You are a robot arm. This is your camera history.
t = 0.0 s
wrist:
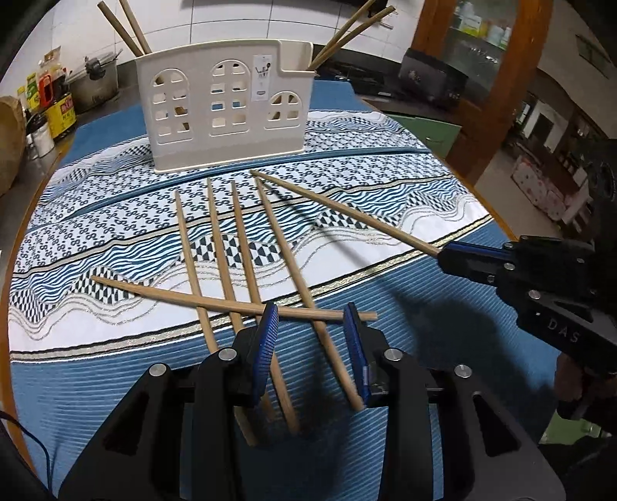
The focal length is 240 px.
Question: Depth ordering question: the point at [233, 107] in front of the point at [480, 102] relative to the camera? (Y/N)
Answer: Y

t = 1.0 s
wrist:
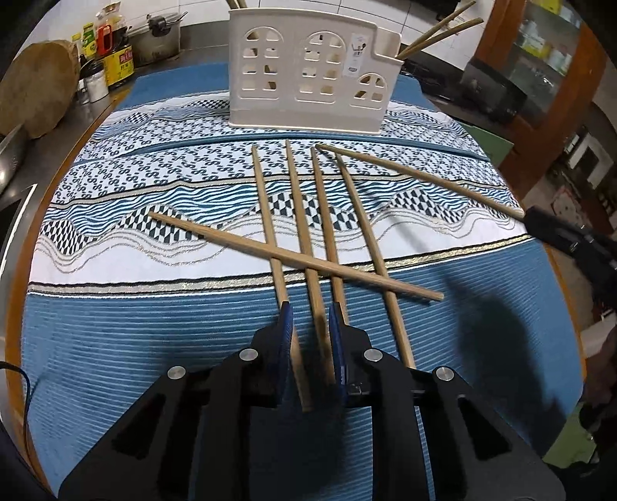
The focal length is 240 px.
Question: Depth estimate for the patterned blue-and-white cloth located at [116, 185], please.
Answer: The patterned blue-and-white cloth located at [116, 185] lies at roughly 6.9 in from the camera.

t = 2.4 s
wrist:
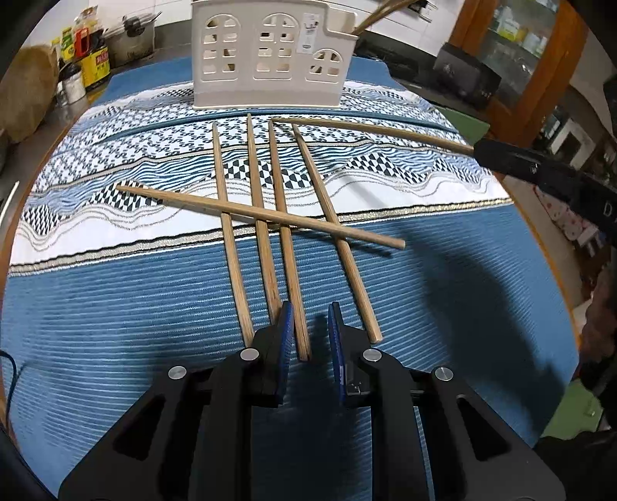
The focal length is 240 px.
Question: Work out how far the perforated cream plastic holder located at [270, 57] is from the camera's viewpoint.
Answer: The distance from the camera to the perforated cream plastic holder located at [270, 57] comes out to 7.7 in.

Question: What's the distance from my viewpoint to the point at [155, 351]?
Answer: The camera sees the point at [155, 351] at a depth of 4.2 in.

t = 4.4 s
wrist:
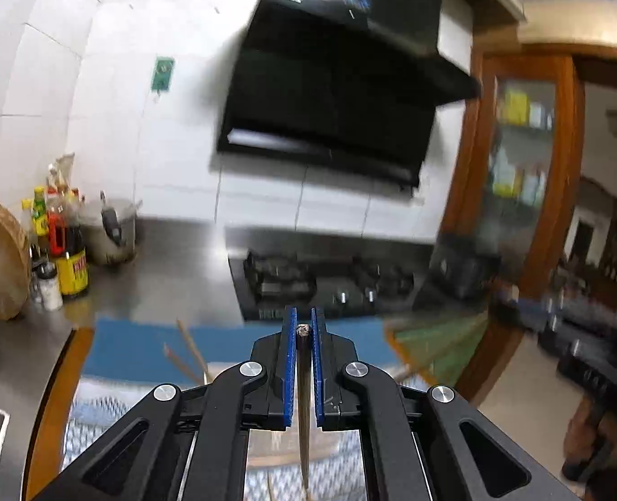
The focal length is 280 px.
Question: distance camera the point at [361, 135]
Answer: The distance between the lens and the point at [361, 135] is 40.6 in.

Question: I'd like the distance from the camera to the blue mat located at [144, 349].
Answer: Along the camera's viewing axis, the blue mat located at [144, 349] is 17.9 in out.

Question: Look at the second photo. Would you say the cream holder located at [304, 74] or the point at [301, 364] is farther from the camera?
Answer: Of the pair the cream holder located at [304, 74] and the point at [301, 364], the one farther out is the cream holder located at [304, 74].

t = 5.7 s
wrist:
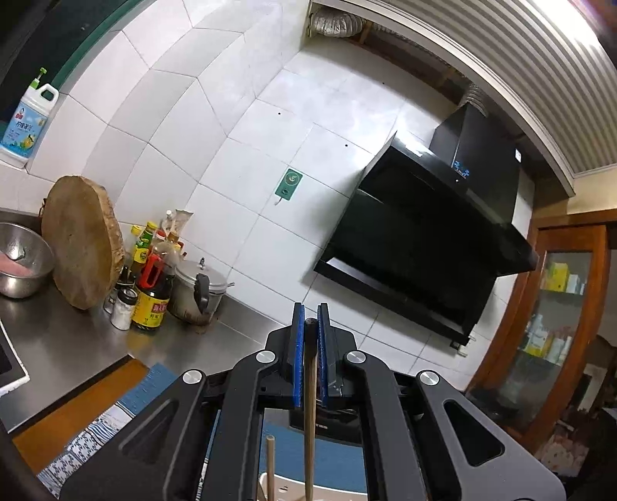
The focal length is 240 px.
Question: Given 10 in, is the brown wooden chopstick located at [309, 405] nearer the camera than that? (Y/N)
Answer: Y

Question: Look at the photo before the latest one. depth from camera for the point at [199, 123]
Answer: The range from the camera to the point at [199, 123] is 34.3 in.

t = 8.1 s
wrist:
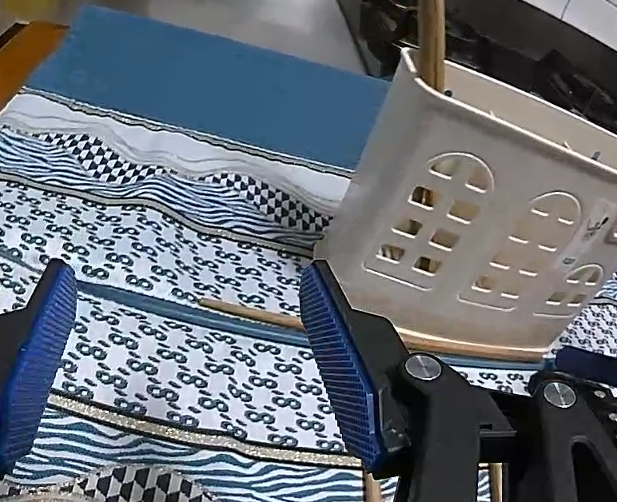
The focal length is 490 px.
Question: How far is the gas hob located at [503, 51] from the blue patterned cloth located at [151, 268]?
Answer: The estimated distance from the blue patterned cloth located at [151, 268] to the gas hob located at [503, 51] is 38.9 in.

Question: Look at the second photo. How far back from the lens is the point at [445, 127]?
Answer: The depth of the point at [445, 127] is 14.0 in.

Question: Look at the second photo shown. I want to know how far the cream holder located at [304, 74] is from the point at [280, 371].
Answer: The 3D distance between the cream holder located at [304, 74] and the point at [280, 371] comes to 10.0 in.

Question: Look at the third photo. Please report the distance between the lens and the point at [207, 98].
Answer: The distance from the camera to the point at [207, 98] is 8.8 in.

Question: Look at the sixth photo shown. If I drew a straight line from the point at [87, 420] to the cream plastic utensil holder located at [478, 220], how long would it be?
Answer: The segment joining the point at [87, 420] and the cream plastic utensil holder located at [478, 220] has a length of 8.3 in.

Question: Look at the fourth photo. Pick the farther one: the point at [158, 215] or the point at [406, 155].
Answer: Measured from the camera, the farther of the point at [158, 215] and the point at [406, 155] is the point at [406, 155].

